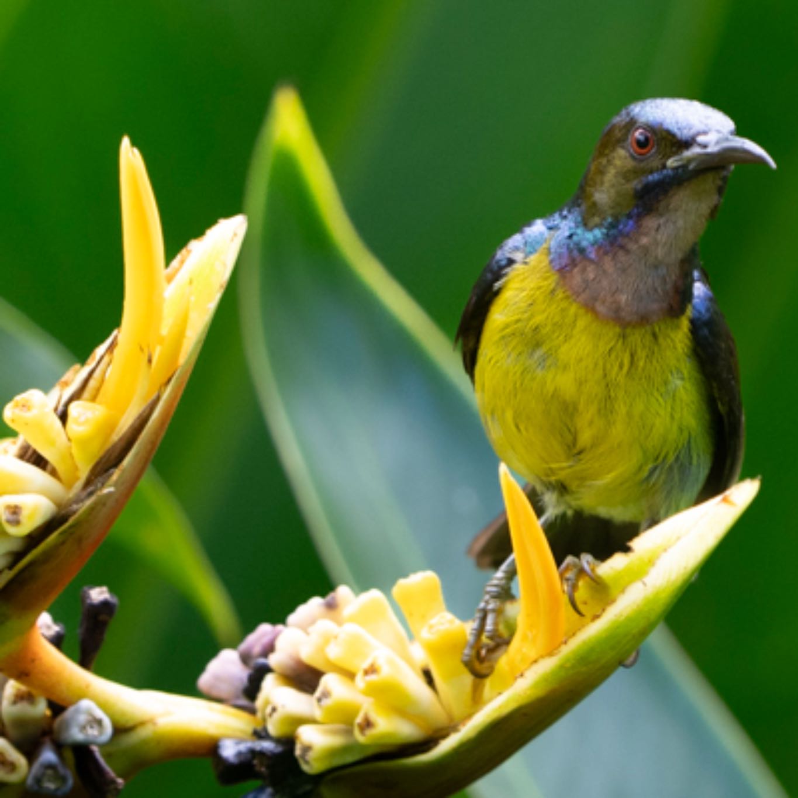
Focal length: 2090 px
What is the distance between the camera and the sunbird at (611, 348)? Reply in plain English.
Along the camera's viewing axis, the sunbird at (611, 348) is 27.2 cm out.
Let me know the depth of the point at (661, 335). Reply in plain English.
The point at (661, 335) appears at a camera distance of 27.4 cm.
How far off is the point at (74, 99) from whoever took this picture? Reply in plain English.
The z-distance from the camera to the point at (74, 99) is 30.6 cm.
